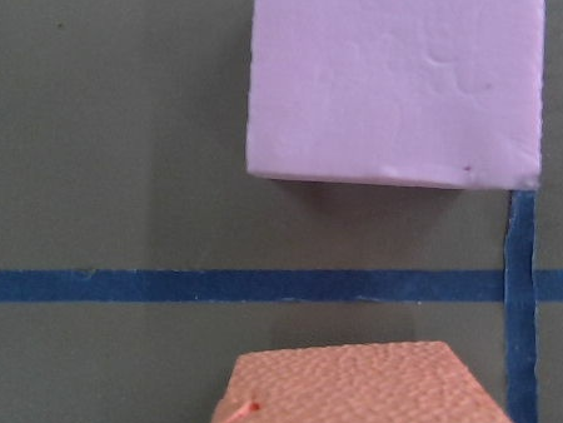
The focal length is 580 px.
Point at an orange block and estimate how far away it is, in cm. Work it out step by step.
Pixel: (363, 401)
Endpoints: (222, 400), (493, 400)
Apparent span = 493 − 222 = 271 px
Physical span ≈ 5.8 cm
Distance = focal length × physical span ÷ apparent span = 580 × 5.8 ÷ 271 = 12.4 cm
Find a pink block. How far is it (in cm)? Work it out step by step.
Pixel: (397, 56)
Endpoints: (251, 36), (542, 51)
Apparent span = √((542 − 251)² + (51 − 36)²) = 291 px
Physical span ≈ 6.2 cm
Distance = focal length × physical span ÷ apparent span = 580 × 6.2 ÷ 291 = 12.4 cm
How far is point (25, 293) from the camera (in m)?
0.18
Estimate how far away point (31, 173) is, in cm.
17.9
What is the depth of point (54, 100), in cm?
18.0
